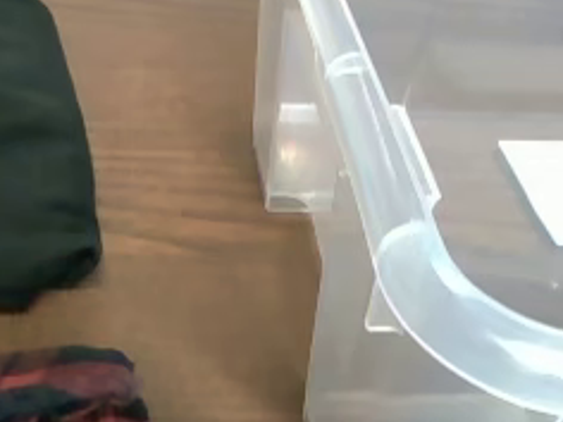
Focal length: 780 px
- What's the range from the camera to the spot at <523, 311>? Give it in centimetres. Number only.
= 31.1
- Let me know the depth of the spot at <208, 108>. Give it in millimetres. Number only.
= 398
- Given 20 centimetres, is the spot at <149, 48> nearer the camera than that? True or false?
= False
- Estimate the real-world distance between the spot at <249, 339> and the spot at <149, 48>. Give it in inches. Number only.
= 8.2
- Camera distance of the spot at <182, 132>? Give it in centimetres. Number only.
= 37.9
